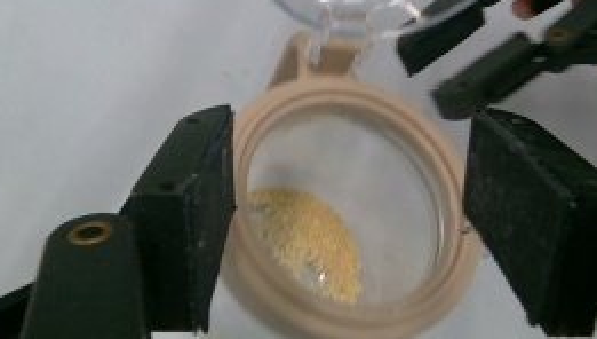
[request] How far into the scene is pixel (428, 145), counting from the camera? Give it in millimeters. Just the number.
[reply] 156
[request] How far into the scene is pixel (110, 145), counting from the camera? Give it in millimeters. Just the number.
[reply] 225
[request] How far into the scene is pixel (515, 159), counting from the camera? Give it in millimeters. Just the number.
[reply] 83
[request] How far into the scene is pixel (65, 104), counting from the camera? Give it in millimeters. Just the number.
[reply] 227
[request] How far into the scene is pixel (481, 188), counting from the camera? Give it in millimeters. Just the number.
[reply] 97
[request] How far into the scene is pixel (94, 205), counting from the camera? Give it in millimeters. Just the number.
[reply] 213
